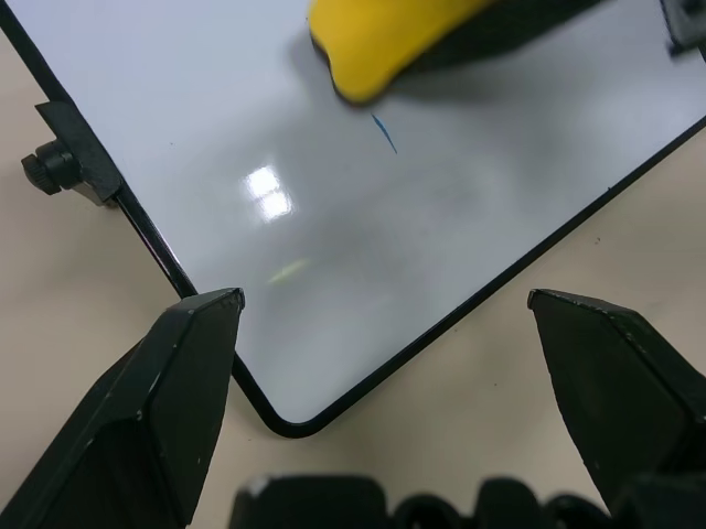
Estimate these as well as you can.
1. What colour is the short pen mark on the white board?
Blue
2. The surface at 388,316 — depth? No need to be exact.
16 cm
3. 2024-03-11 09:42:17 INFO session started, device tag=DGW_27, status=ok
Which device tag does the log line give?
DGW_27
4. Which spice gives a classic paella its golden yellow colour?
Saffron
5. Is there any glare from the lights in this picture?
Yes, a bright patch of light is reflected on the glossy white surface.
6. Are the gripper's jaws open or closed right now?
Open
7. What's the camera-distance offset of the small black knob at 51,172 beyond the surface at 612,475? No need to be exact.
5 cm
